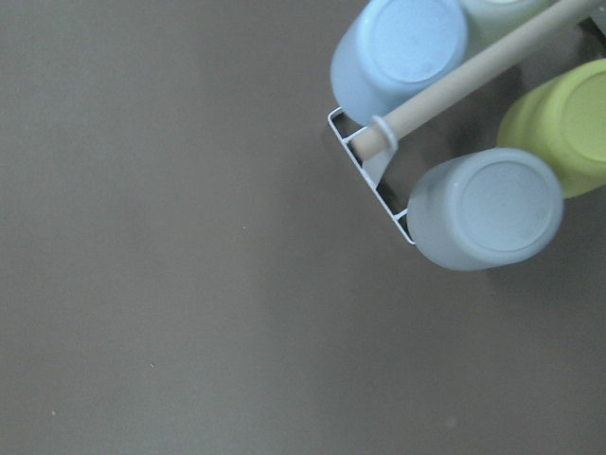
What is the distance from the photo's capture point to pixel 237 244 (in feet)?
1.298

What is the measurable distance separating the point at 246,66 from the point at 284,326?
23.5cm

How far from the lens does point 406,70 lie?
0.226 meters

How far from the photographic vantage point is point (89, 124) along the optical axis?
0.418 meters

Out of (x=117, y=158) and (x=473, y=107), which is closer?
(x=473, y=107)

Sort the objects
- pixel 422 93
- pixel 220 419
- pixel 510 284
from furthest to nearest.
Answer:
pixel 220 419 → pixel 510 284 → pixel 422 93

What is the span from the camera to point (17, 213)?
1.396 feet

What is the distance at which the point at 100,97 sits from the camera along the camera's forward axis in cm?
41.7

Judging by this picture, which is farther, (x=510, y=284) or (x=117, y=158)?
(x=117, y=158)

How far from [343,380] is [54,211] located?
0.312 m

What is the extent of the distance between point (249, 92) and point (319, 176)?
0.328ft

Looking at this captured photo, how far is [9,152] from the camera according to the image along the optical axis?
1.404ft

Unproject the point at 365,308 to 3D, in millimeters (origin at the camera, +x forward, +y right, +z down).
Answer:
(378, 53, 67)

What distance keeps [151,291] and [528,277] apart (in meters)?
0.329

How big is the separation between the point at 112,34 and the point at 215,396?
350 mm

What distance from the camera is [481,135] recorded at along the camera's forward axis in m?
0.369

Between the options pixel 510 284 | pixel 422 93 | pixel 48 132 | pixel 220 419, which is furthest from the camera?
pixel 48 132

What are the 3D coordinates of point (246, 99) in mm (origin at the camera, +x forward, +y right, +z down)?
(397, -51, -118)

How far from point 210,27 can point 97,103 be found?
12.9 cm

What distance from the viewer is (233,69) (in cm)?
40.0

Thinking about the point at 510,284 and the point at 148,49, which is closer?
the point at 510,284

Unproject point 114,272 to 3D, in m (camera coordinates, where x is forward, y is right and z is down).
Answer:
(0.411, -0.177, 0.039)

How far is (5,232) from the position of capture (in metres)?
0.427
